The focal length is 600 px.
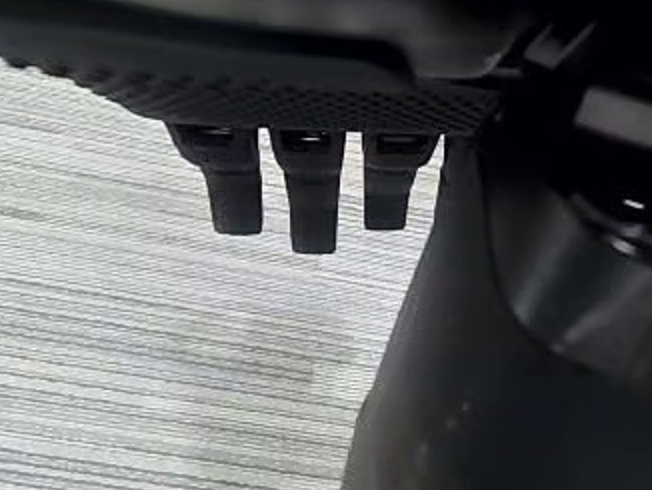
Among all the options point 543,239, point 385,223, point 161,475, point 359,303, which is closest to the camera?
point 543,239

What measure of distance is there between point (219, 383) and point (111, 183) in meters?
0.230

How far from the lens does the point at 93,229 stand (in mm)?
592

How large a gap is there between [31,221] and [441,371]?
0.596 m

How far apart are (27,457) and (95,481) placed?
0.189ft

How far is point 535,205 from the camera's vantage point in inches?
2.38

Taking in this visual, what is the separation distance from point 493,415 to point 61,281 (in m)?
0.561

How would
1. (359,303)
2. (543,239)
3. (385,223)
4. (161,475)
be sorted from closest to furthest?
(543,239) < (385,223) < (161,475) < (359,303)

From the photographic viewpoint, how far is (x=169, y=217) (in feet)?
1.967

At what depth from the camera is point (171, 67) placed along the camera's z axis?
0.068 metres

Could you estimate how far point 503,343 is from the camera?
6.5 centimetres

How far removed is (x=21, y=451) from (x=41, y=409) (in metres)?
0.033

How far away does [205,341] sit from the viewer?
548 millimetres

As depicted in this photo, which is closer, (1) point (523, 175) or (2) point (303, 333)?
(1) point (523, 175)

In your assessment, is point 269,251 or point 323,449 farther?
point 269,251

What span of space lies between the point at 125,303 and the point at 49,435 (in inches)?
4.71

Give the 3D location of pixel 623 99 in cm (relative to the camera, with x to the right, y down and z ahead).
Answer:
(3.1, -1.5, 6.0)

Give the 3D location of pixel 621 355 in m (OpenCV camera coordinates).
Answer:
(0.030, 0.011, 0.059)

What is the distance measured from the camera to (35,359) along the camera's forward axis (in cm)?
53.8

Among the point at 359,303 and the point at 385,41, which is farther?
the point at 359,303

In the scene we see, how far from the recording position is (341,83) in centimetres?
6.8

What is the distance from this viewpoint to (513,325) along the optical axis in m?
0.064

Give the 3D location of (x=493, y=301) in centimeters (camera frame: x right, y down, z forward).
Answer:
(1.8, 0.6, 6.5)
